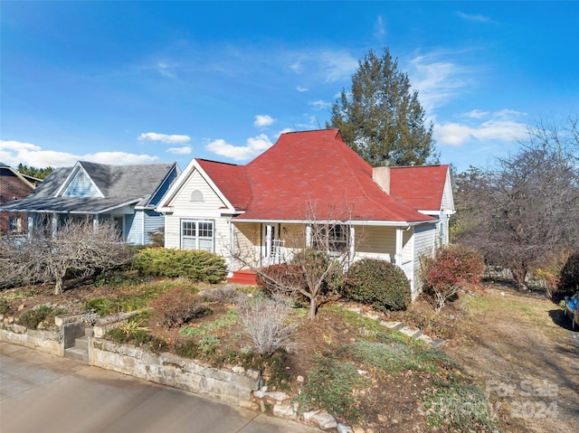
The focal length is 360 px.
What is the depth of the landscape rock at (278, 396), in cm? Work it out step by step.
Edge pixels: (264, 395), (289, 397)
Real size ≈ 39.0 cm
Apparent size = sqrt((289 - 264)^2 + (397 - 395)^2) = 25 px
Depth = focal length * real size / apparent size = 360 * 39.0 / 25 = 561.6 cm
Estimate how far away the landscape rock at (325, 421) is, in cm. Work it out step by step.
Edge pixels: (315, 414), (336, 428)
Real size ≈ 35.8 cm
Apparent size = sqrt((336 - 315)^2 + (428 - 414)^2) = 25 px
Depth = focal length * real size / apparent size = 360 * 35.8 / 25 = 515.5 cm
